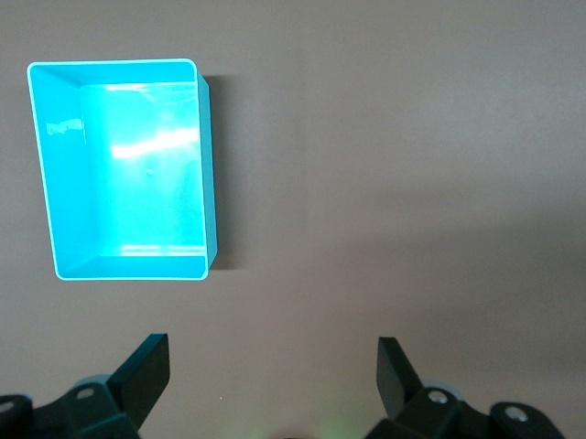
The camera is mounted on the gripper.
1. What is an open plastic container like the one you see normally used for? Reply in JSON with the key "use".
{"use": "holding or storing items"}
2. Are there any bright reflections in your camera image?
Yes, there are bright, glossy reflections inside the blue container.
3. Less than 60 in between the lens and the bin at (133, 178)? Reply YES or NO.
YES
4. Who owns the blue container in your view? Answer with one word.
Unknown
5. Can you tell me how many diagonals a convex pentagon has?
A convex pentagon has five diagonals.
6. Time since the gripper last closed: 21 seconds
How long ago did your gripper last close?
21 seconds ago
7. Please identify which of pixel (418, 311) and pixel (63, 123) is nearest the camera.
pixel (63, 123)
